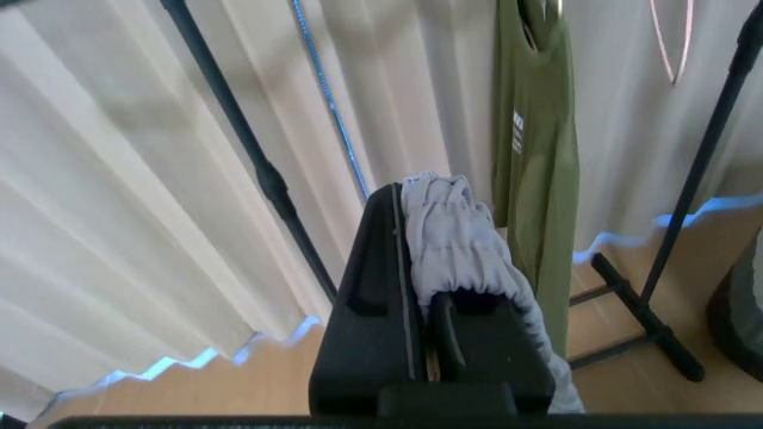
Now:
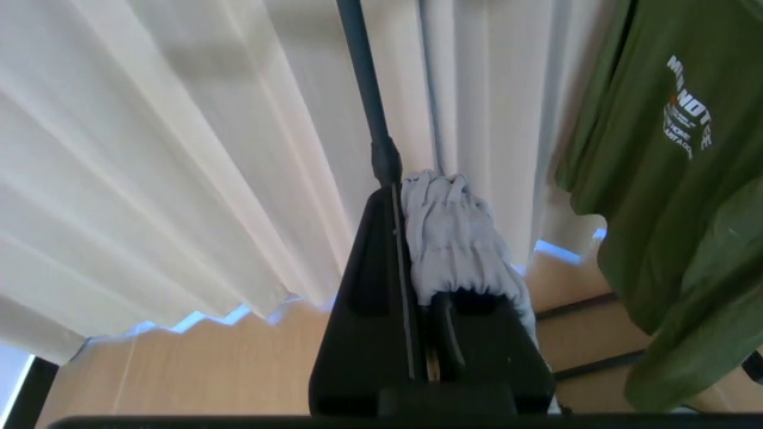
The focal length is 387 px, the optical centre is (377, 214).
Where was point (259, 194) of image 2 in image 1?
[205, 231]
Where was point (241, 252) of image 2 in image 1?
[199, 290]
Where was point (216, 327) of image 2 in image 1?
[184, 371]
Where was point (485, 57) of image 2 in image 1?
[381, 97]
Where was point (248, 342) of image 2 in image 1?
[215, 384]
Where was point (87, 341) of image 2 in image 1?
[57, 396]
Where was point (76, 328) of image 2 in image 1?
[47, 384]
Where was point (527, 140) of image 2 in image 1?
[438, 166]
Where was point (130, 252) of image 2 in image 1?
[93, 295]
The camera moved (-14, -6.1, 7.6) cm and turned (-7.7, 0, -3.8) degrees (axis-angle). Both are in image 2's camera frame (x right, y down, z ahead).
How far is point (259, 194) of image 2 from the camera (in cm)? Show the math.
Match in image 1: (205, 231)
Lens distortion: small
With the camera's turn undone = (205, 231) rotated by (7.7, 0, 3.8) degrees = (205, 167)
Disparity in x = 205 − 259 = -54 px
Pixels from centre = 205 − 377 = -172 px
Depth = (focal length × move right − pixels from centre × move ahead) ÷ disparity = (387 × (-14) − (-172) × 7.6) ÷ (-54) = (-5418 − (-1307.2)) ÷ (-54) = -4110.8 ÷ (-54) = 76.1 cm
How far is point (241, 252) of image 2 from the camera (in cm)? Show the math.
Match in image 1: (199, 290)
Lens distortion: small
With the camera's turn undone = (199, 290) rotated by (7.7, 0, 3.8) degrees = (199, 225)
Disparity in x = 199 − 241 = -42 px
Pixels from centre = 199 − 377 = -178 px
Depth = (focal length × move right − pixels from centre × move ahead) ÷ disparity = (387 × (-14) − (-178) × 7.6) ÷ (-42) = (-5418 − (-1352.8)) ÷ (-42) = -4065.2 ÷ (-42) = 96.8 cm
